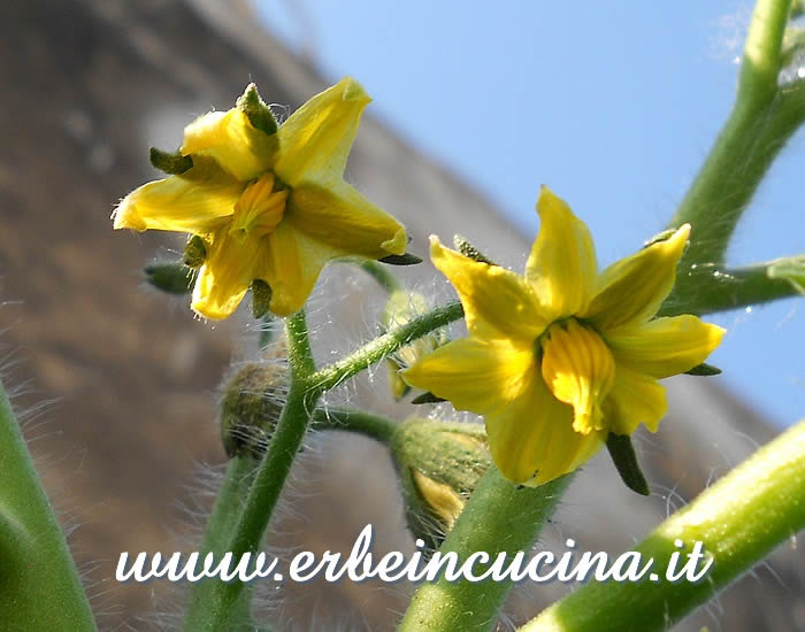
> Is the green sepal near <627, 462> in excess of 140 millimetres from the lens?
No
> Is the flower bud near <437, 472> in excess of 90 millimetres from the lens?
Yes
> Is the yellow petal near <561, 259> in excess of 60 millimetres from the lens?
Yes
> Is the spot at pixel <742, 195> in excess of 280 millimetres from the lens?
No
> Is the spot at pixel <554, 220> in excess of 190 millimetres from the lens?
No
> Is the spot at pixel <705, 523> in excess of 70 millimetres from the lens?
Yes
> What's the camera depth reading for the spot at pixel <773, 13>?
Looks like 124 millimetres.
